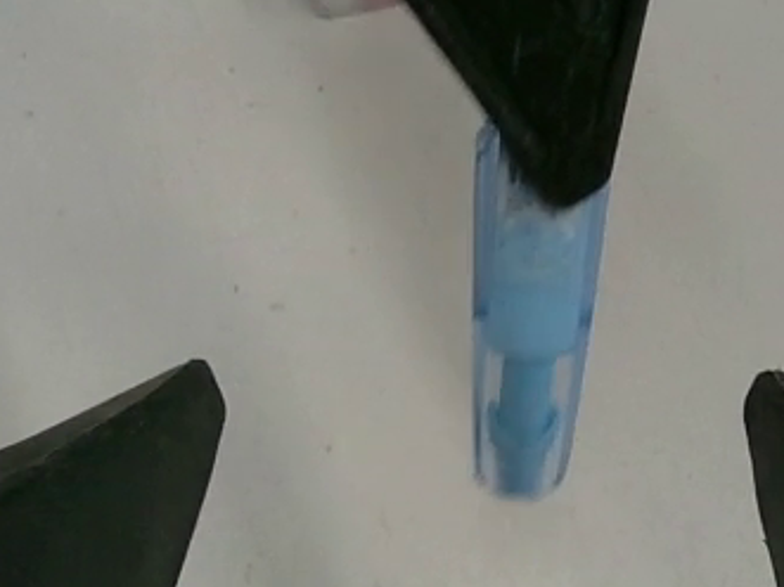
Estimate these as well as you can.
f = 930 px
the blue pen @ (536, 252) lateral offset	0.4in to the right
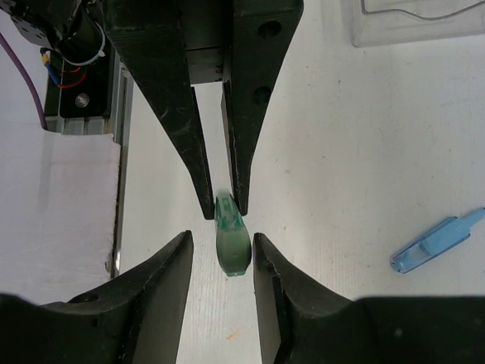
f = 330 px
the blue pen @ (452, 232) lateral offset	9.1in to the right
